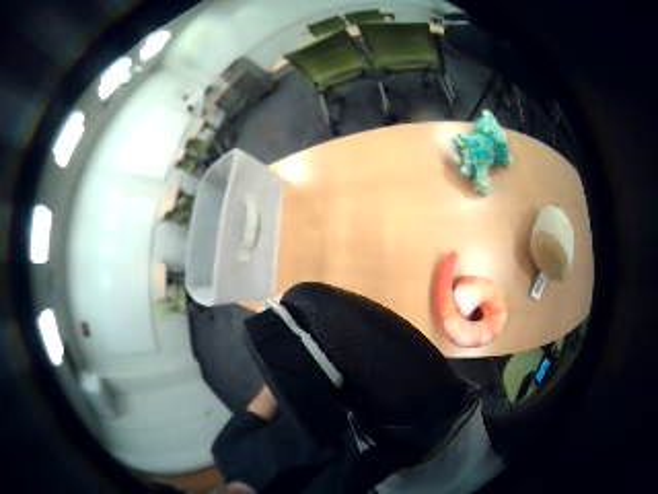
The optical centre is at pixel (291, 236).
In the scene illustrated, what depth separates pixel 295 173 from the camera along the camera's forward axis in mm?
392

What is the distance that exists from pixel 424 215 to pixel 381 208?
0.078 m

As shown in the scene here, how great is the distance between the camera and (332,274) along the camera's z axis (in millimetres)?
297

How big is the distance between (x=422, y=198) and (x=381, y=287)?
0.170 meters

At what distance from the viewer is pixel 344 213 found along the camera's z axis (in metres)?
0.303

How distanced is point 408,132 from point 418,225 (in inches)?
7.94

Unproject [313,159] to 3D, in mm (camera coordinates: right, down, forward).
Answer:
(52, -189, 367)

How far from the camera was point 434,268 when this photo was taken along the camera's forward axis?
0.198m

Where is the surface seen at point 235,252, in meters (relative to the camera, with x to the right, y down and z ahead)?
(-0.109, 0.030, 0.294)

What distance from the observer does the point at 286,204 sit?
389 millimetres

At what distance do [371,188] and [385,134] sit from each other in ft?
0.441

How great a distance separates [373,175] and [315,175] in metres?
0.131

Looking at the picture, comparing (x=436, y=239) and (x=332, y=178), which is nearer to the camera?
(x=436, y=239)

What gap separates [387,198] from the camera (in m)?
0.259

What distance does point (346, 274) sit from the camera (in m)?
0.281

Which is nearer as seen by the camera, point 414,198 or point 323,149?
point 414,198

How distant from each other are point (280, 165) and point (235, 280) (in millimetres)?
327

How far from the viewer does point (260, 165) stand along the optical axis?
1.135 feet

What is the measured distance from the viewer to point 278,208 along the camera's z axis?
1.283ft

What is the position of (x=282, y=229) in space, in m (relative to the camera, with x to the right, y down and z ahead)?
(-0.023, -0.017, 0.383)

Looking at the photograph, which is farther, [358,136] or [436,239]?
[358,136]
